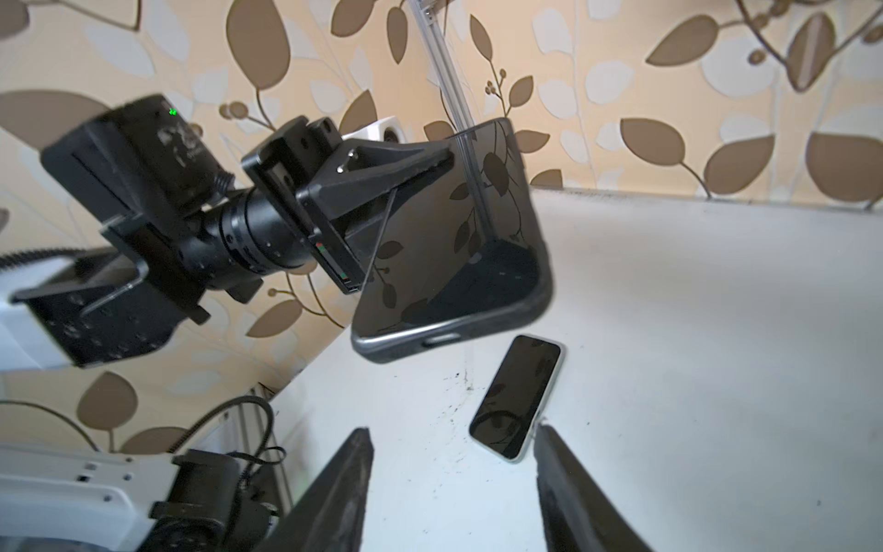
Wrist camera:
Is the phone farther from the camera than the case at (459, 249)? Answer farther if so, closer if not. farther
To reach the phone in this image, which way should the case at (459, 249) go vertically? down
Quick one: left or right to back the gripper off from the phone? left
